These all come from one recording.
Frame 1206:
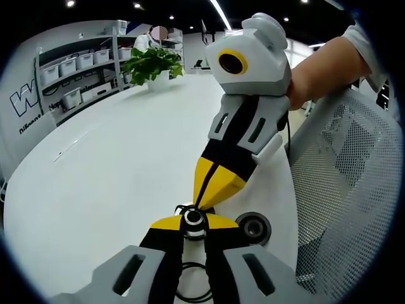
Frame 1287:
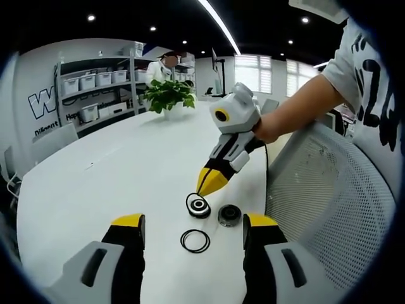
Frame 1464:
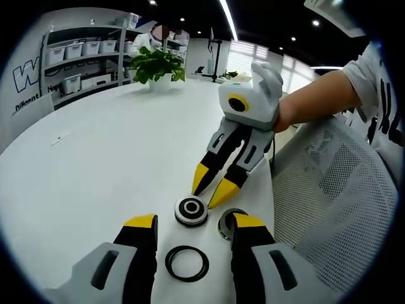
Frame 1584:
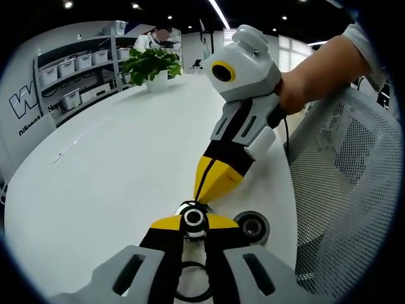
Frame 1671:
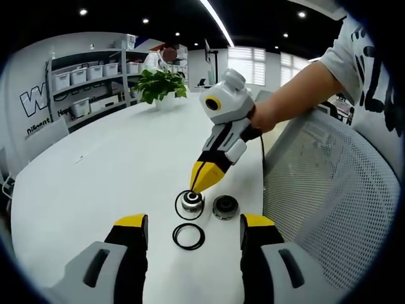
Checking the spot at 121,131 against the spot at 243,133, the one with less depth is the spot at 243,133.
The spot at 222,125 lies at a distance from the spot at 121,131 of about 55.1 cm.
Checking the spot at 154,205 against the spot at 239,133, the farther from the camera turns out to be the spot at 154,205.
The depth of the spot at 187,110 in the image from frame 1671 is 84.3 cm.
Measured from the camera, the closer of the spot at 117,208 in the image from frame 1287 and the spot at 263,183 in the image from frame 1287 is the spot at 117,208 in the image from frame 1287.
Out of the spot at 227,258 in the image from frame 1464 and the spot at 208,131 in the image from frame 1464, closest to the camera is the spot at 227,258 in the image from frame 1464.
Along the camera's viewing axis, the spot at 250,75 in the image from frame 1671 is 429.1 cm out.
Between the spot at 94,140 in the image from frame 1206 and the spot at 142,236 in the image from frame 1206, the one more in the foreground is the spot at 142,236 in the image from frame 1206.
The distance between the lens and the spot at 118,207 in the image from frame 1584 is 15.1 cm.
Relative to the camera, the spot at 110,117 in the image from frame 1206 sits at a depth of 44.4 cm.
